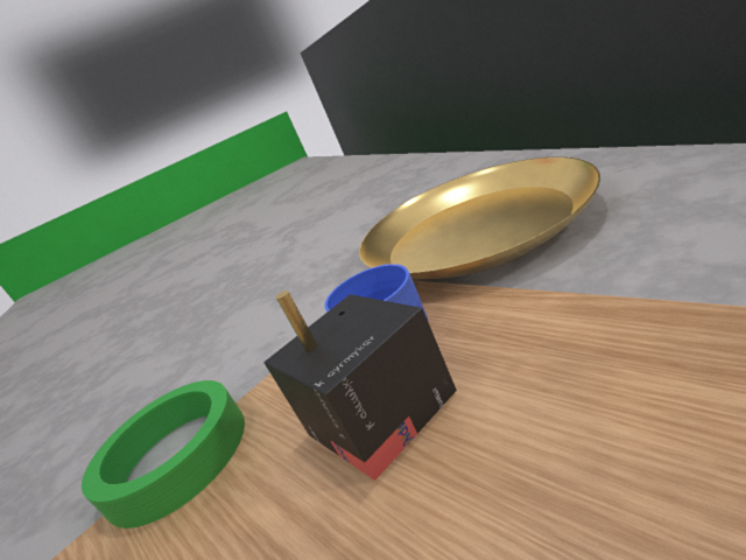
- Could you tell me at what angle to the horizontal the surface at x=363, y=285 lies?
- 90 deg
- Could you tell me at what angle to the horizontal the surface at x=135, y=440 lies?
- 90 deg
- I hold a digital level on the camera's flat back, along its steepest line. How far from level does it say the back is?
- 67 deg
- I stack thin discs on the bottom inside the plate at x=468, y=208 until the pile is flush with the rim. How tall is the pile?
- 2.0 centimetres
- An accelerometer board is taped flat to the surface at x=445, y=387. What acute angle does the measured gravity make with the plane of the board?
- 0 deg
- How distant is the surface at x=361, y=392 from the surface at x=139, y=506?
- 15.1 centimetres
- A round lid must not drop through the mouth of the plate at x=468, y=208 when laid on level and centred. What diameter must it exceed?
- 21.6 centimetres
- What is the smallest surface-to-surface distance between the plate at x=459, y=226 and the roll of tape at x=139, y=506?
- 14.7 centimetres
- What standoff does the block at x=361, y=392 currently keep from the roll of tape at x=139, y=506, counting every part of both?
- 5.3 centimetres
